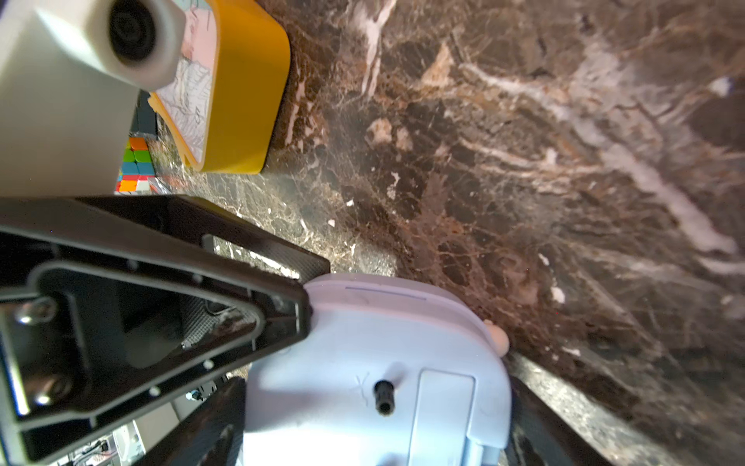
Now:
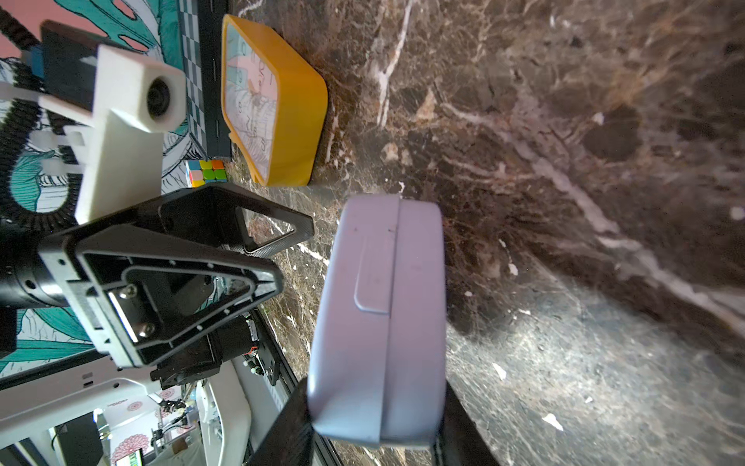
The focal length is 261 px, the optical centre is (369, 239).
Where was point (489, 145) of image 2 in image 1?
[534, 125]
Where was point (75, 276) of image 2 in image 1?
out of view
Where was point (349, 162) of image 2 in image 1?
[320, 144]
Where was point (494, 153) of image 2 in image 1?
[541, 136]
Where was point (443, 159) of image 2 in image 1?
[459, 142]
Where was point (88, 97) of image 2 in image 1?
out of view
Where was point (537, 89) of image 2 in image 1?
[619, 43]
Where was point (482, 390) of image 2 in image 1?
hidden
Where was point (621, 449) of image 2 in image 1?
out of view
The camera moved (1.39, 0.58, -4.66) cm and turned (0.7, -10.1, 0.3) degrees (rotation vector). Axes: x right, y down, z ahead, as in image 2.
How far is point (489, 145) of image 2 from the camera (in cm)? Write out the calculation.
In image 1: (534, 125)
Lens distortion: small
Corrected for the turn = (534, 125) rotated by (-0.7, 10.1, -0.3) degrees = (605, 112)
Shift in x = 605 - 489 = 116 px
Pixels from centre = 605 - 369 = 236 px
Depth = (focal length × move right - pixels from centre × move ahead) / shift = (261 × 1.39 - 236 × (-4.66)) / 116 = (362.79 - (-1099.76)) / 116 = 1462.55 / 116 = 12.6 cm
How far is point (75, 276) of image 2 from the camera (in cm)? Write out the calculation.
In image 1: out of view, so can't triangulate
Depth by eye ≈ 12.1 cm
